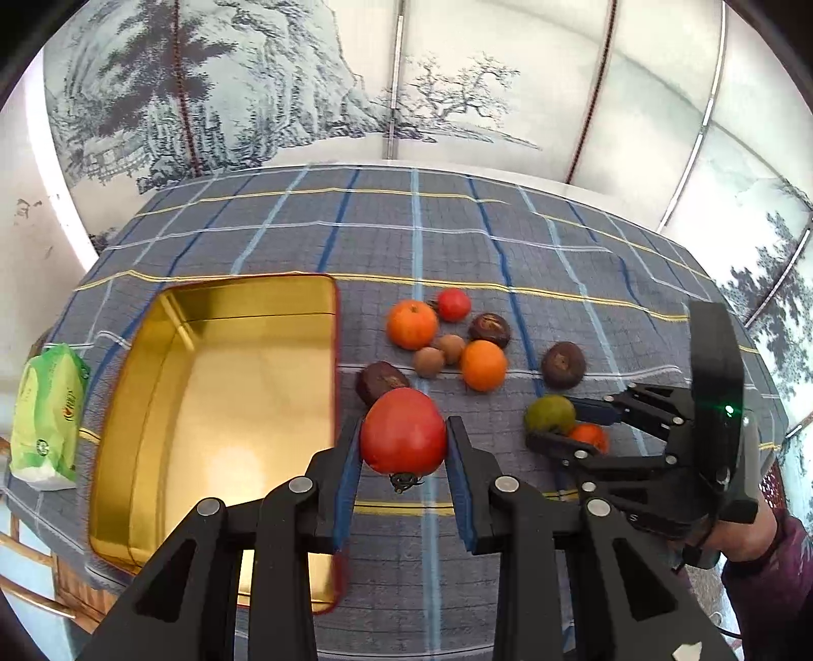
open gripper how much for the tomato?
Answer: 1.1 inches
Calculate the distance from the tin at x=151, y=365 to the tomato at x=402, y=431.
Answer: 9.9 inches
